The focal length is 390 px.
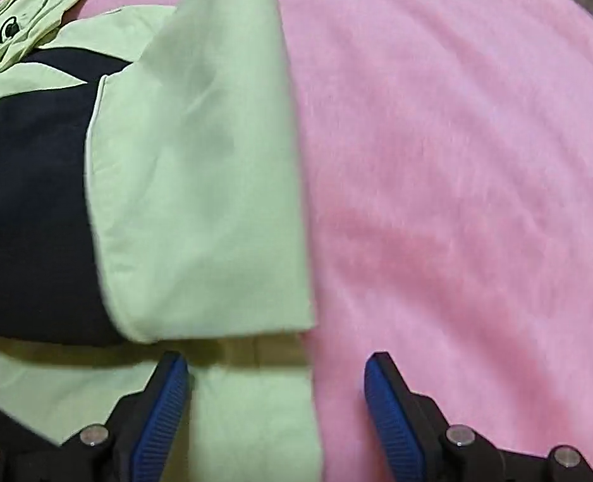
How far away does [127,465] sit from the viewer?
0.064 m

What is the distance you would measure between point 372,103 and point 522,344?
146 millimetres

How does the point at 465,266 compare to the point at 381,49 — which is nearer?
the point at 465,266

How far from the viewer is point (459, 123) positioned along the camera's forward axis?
194 mm

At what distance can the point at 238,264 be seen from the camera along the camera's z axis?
0.120 metres

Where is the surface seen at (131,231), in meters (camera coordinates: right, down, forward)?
(-0.064, -0.004, 0.140)

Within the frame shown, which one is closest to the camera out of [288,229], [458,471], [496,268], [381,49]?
[458,471]

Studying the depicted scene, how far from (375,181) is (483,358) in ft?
0.306

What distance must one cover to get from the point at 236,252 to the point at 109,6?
1.136 feet

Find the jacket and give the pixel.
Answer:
(198, 176)

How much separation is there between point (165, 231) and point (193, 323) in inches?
1.39

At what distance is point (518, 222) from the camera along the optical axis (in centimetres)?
16.4

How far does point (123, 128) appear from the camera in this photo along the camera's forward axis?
0.549 feet

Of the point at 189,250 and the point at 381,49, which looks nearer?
the point at 189,250

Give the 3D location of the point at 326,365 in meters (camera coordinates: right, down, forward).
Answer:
(0.012, 0.046, 0.137)

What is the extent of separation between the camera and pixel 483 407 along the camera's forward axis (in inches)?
5.22

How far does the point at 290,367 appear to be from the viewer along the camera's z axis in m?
0.132

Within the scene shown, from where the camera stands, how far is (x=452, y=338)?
0.478 ft
